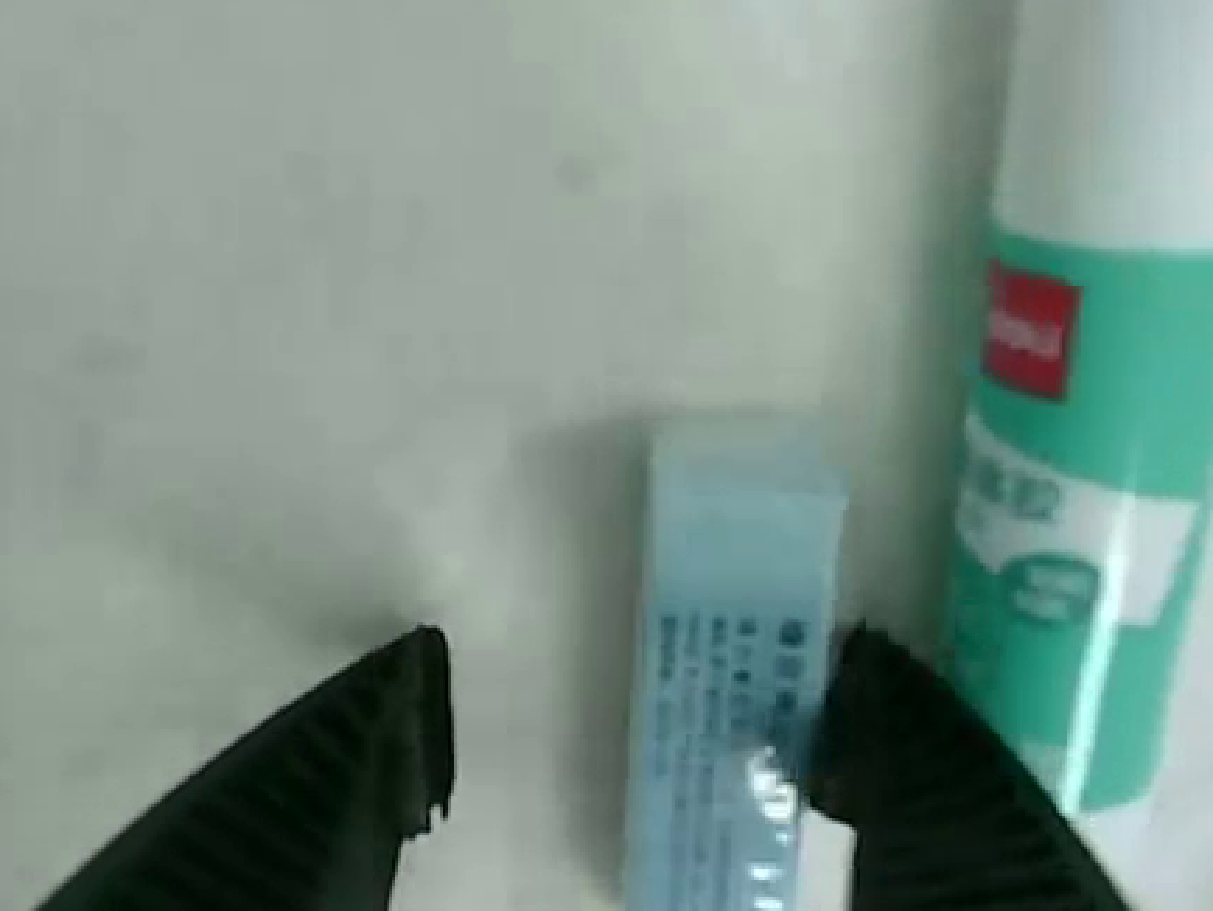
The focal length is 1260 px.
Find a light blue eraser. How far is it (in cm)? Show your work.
Pixel: (732, 735)
Opposite edges: (632, 725), (808, 737)
Apparent size = sqrt((808 - 632)^2 + (737 - 725)^2) = 176 px
Real size: about 1.9 cm
Distance = focal length * real size / apparent size = 1260 * 1.9 / 176 = 13.6 cm
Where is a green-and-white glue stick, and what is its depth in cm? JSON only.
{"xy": [1110, 399], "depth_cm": 12.1}
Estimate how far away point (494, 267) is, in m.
0.143
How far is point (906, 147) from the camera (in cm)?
13.7
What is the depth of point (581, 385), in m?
0.147
